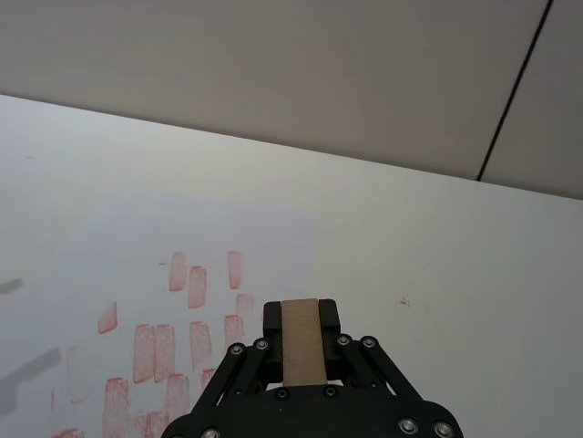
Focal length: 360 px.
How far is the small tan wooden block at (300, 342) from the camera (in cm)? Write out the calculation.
True size ~ 1.6 cm
Edges: (283, 343), (322, 341)
Apparent size = sqrt((322 - 283)**2 + (343 - 341)**2) = 39 px
Depth = focal length * true size / apparent size = 360 * 1.6 / 39 = 14.8 cm
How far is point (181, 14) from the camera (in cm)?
41.3
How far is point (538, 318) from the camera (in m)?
0.277
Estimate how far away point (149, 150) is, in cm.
44.5
